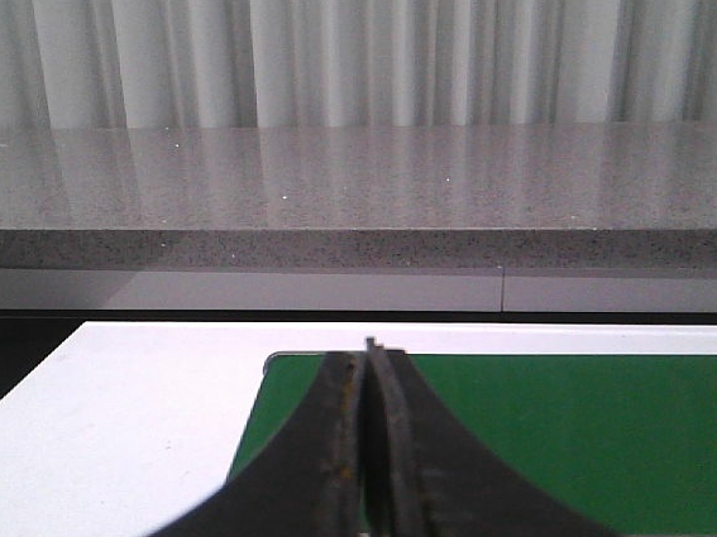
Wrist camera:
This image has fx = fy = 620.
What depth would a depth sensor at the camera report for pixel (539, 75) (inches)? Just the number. 44.1
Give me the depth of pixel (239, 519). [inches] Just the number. 2.6
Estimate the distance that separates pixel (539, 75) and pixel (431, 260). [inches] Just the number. 27.3
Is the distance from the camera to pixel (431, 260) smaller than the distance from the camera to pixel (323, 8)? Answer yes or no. yes
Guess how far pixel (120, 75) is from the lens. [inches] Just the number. 44.4
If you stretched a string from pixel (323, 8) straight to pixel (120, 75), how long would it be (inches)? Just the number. 15.3
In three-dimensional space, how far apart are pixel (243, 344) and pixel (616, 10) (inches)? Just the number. 35.1
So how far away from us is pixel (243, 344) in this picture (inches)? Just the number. 22.7
